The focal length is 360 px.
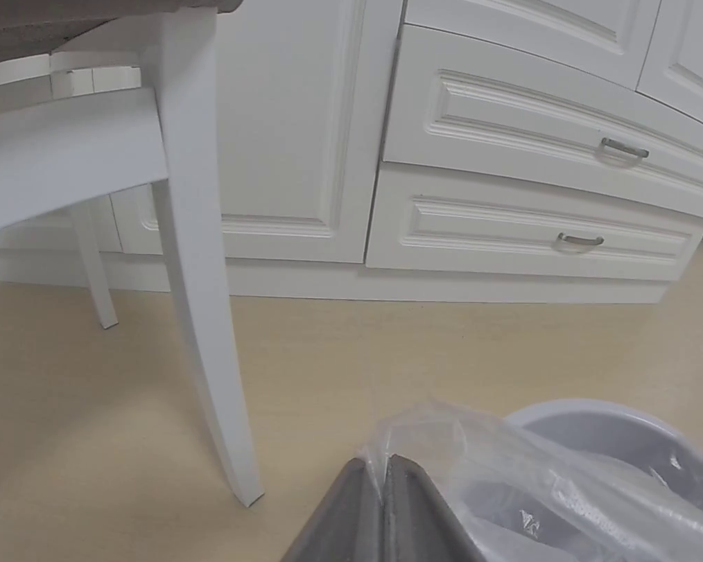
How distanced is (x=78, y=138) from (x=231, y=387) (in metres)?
0.18

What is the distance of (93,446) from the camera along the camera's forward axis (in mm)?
357

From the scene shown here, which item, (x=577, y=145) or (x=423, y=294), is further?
(x=423, y=294)

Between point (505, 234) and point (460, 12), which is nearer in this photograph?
point (460, 12)

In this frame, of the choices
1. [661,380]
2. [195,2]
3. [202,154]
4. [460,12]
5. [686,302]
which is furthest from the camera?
[686,302]

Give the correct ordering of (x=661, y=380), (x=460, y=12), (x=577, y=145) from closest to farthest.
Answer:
(x=460, y=12), (x=577, y=145), (x=661, y=380)

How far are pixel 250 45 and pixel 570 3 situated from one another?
1.418 ft

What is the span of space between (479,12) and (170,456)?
25.87 inches

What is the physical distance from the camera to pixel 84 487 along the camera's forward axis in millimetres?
315

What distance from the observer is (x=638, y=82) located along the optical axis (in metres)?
0.42

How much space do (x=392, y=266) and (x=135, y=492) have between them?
480 mm

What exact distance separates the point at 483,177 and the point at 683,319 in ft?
2.40

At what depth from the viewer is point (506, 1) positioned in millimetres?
365

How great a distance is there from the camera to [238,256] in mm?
565

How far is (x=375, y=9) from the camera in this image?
14.57 inches

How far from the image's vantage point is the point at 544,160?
485mm

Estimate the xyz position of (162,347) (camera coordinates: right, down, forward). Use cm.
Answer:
(-28.5, 10.0, 50.6)

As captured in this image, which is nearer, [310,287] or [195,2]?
[195,2]

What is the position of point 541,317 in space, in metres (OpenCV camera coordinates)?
(0.378, 0.074, 0.656)

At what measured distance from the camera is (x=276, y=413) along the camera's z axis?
17.37 inches

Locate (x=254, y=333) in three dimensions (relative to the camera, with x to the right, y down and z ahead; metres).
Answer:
(-0.152, 0.082, 0.556)

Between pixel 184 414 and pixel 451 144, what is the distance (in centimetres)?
50.3

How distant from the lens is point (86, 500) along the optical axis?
0.30 meters
